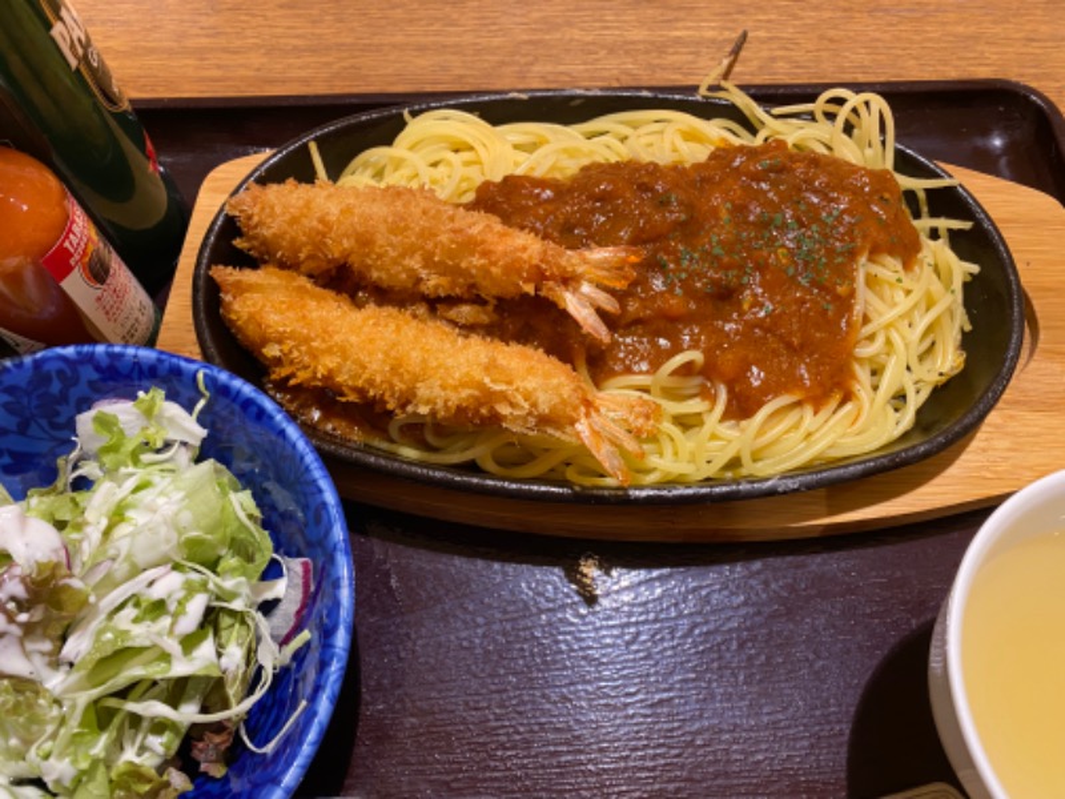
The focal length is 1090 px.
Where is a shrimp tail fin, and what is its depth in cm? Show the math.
Position in the image: (617, 432)
Edge pixels: (603, 468), (629, 397)
Span in pixels = √((629 − 603)² + (468 − 397)²) = 76 px
Real span ≈ 2.2 cm
Distance = focal length × real span ÷ span in pixels = 1090 × 2.2 ÷ 76 = 31.6 cm
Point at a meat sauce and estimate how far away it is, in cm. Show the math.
Position in the image: (719, 265)
Edge pixels: (471, 205), (911, 261)
Span in pixels = √((911 − 471)² + (261 − 205)²) = 444 px
Real span ≈ 13.9 cm
Distance = focal length × real span ÷ span in pixels = 1090 × 13.9 ÷ 444 = 34.1 cm
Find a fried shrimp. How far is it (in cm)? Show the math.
Position in the image: (422, 366)
Edge pixels: (222, 302), (646, 434)
Span in pixels = √((646 − 222)² + (434 − 302)²) = 444 px
Real span ≈ 13.1 cm
Distance = focal length × real span ÷ span in pixels = 1090 × 13.1 ÷ 444 = 32.2 cm
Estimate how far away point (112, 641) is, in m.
0.253
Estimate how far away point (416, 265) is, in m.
0.336
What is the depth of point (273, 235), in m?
0.338
